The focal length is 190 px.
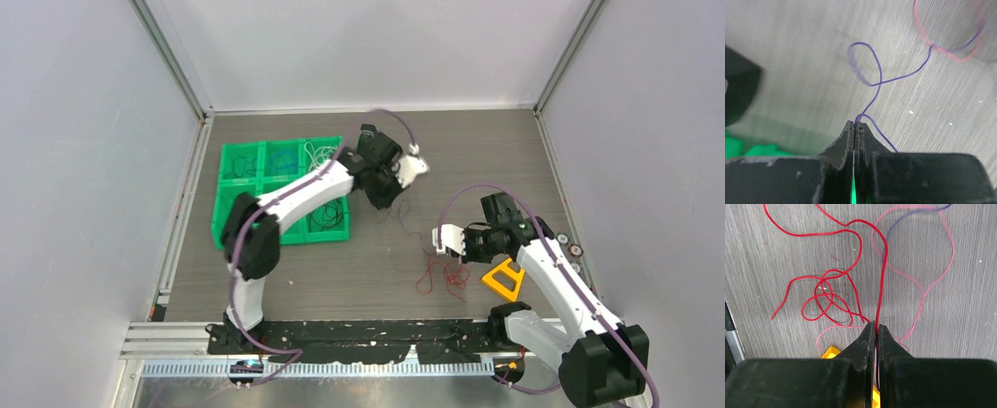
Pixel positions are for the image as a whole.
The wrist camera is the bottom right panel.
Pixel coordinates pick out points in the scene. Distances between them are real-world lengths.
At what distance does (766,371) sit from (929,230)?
21.0 centimetres

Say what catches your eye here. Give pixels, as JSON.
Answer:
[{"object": "red wire", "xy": [882, 267]}]

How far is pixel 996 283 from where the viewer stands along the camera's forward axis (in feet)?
0.760

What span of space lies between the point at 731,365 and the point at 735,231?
14.6 cm

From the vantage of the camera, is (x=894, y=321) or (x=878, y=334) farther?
(x=894, y=321)

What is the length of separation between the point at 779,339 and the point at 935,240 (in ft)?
0.695

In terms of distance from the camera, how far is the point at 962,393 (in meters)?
0.029

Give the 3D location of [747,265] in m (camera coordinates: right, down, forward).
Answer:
(-0.110, -0.039, 0.192)

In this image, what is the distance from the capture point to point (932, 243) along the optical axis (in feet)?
0.668

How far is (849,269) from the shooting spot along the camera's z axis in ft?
0.669

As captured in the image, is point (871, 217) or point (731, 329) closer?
point (871, 217)

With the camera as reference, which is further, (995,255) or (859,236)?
(995,255)

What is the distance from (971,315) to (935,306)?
6.1 centimetres

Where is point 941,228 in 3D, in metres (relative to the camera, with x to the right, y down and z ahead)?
(0.090, -0.087, 0.198)

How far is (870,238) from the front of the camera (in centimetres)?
19.5

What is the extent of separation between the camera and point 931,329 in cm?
24.6

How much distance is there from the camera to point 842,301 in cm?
21.6

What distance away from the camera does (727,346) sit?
22.1cm
